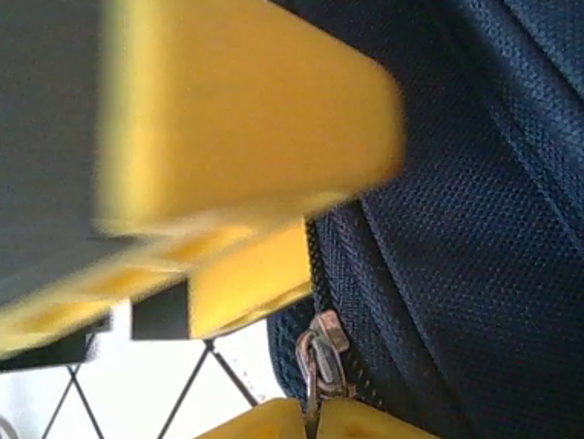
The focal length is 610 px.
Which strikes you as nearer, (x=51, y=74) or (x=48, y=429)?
(x=51, y=74)

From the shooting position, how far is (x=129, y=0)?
6.5 centimetres

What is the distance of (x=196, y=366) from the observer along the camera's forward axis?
312 mm

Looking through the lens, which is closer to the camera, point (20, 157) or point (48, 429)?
point (20, 157)

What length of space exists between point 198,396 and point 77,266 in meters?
0.257

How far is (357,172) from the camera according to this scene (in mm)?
76

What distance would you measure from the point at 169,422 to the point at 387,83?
278 millimetres

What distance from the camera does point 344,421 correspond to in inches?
3.23

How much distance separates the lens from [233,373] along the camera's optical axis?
0.954 feet

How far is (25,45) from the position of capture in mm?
67

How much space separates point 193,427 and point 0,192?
0.858ft

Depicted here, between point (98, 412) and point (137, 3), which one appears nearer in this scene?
point (137, 3)

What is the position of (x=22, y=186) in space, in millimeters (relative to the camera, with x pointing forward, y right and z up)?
(65, -29, 4)

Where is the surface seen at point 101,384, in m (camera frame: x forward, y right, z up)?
(0.372, -0.116, -0.101)

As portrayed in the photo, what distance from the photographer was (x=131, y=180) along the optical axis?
6.2 centimetres

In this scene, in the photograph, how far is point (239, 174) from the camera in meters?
0.067

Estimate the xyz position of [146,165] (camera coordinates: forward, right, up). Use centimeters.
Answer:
(6.2, -1.5, 0.6)

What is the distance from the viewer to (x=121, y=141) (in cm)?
6.3
